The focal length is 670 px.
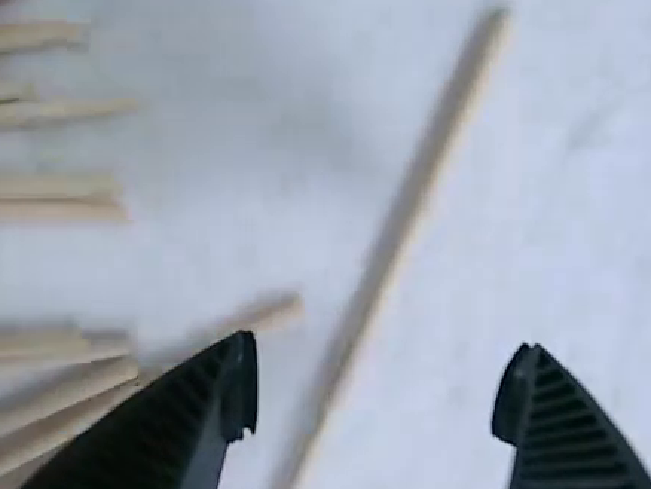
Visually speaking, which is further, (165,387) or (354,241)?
(354,241)

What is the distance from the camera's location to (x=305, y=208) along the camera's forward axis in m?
0.164

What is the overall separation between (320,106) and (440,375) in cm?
7.7

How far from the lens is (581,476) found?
8.8 cm

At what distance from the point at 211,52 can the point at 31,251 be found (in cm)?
6.6

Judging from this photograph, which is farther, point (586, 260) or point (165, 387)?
point (586, 260)

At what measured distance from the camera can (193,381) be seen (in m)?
0.116

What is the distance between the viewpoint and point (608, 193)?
0.549ft

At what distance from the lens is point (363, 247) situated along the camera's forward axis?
0.168 metres

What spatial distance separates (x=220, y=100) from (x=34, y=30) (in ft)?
0.143

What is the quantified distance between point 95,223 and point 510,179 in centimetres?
10.2

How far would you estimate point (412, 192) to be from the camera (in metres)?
0.164

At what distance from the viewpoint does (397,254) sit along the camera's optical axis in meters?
0.169

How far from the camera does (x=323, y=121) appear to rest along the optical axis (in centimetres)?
15.9

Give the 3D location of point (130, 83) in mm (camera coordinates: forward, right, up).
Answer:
(154, -45, 37)

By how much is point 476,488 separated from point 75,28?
15.9 cm

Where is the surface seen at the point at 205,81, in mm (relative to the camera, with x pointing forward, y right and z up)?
(155, -28, 38)

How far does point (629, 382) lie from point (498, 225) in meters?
0.058

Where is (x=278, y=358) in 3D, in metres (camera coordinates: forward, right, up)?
(0.176, -0.012, -0.030)

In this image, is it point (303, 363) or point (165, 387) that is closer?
point (165, 387)

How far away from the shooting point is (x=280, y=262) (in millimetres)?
168
